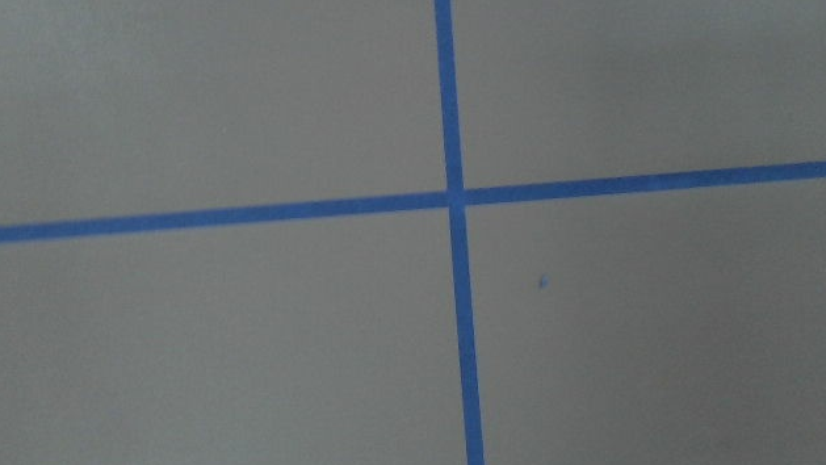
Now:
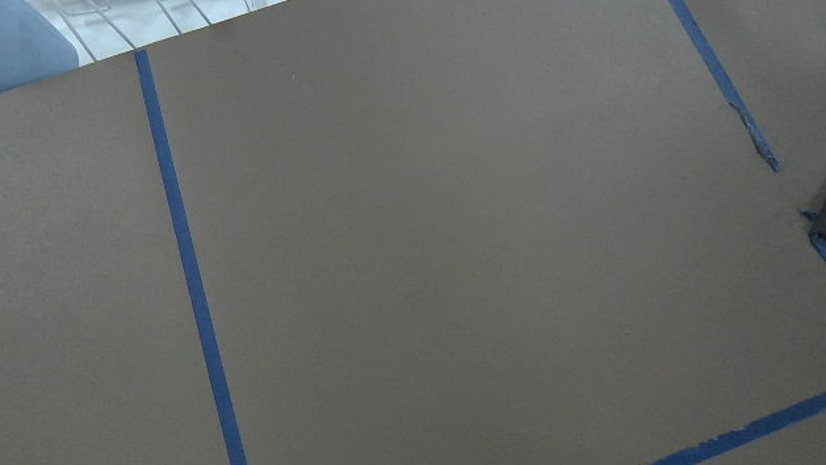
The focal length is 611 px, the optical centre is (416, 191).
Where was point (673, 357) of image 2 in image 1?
out of view
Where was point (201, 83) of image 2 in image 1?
out of view
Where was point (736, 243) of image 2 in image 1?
out of view
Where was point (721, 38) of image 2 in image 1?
out of view
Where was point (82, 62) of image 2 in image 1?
out of view
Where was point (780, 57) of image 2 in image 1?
out of view
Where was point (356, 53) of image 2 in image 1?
out of view
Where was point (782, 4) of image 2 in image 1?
out of view
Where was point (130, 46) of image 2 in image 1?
out of view
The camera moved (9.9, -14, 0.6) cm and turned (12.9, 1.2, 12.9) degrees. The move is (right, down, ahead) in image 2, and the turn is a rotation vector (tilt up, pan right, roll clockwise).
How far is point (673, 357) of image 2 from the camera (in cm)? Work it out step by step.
Match in image 1: out of view, so can't triangulate
Depth by eye ≈ 39.1 cm
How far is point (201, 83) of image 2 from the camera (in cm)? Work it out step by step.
Match in image 1: out of view, so can't triangulate
Depth by eye ≈ 46.3 cm
